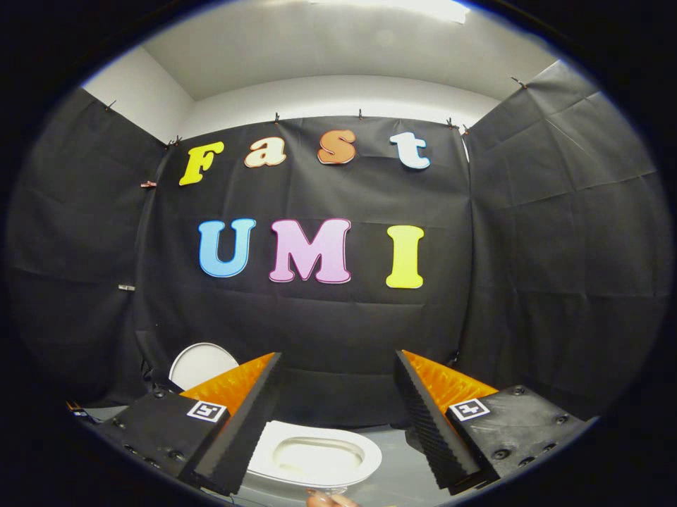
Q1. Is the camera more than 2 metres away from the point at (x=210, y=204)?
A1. No

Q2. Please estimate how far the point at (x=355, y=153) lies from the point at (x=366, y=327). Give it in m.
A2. 0.946 metres

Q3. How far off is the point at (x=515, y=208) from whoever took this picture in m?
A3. 0.685 metres

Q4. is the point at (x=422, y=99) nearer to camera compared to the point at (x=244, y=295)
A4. No

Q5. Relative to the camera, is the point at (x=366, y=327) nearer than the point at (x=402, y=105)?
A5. Yes

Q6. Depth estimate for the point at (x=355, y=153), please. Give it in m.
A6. 1.070 metres

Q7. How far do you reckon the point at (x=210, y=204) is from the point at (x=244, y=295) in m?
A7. 0.608 metres

